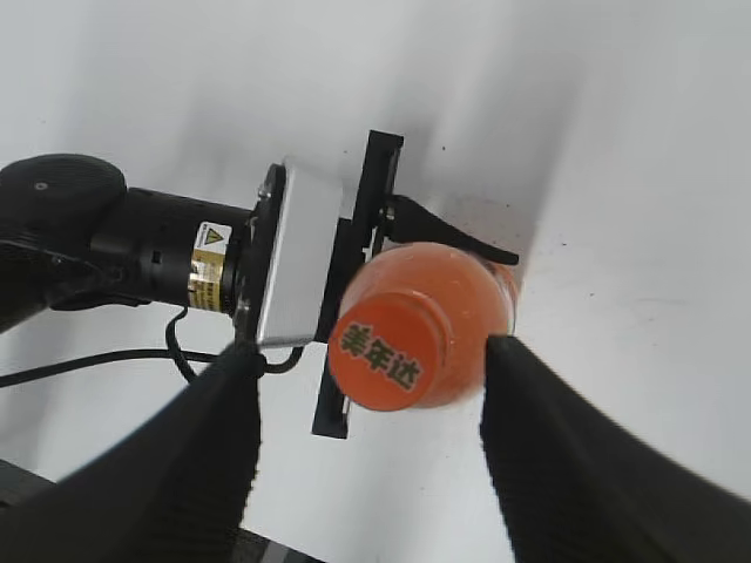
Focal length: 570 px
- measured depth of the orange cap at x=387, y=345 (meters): 0.142
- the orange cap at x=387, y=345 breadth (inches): 1.2
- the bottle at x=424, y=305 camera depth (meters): 0.145
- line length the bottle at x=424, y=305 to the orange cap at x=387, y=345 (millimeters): 14
